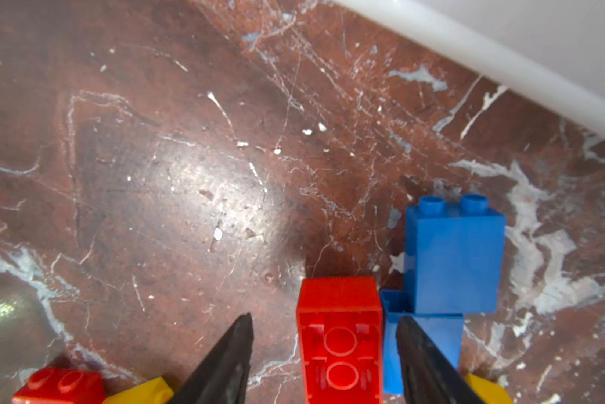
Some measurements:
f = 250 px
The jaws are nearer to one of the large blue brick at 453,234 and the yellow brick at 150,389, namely the large blue brick.
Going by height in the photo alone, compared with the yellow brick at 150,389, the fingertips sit higher.
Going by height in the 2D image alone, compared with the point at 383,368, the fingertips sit higher.
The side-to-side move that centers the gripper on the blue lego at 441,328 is 0.050 metres to the right.
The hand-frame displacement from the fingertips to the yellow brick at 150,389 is 0.087 metres to the left, 0.059 metres down and 0.009 metres forward.
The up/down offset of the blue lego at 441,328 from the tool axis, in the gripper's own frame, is 0.006 metres down.
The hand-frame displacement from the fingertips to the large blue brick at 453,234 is 0.050 metres to the right, 0.031 metres up and 0.012 metres forward.
